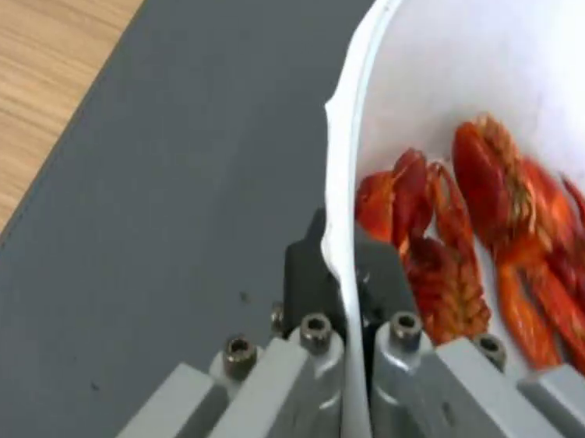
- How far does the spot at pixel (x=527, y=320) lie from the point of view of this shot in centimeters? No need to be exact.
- 19 cm.
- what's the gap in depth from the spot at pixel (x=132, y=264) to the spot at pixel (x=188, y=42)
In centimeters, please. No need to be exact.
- 5 cm.
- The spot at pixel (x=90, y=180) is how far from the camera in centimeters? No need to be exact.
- 18 cm.
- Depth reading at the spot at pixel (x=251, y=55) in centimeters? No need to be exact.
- 23 cm.
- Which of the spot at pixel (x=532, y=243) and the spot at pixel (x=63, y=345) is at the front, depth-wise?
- The spot at pixel (x=63, y=345).
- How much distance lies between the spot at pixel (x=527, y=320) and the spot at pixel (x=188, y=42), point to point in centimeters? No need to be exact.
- 22 cm.
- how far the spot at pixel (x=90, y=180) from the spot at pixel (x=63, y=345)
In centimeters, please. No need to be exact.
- 6 cm.
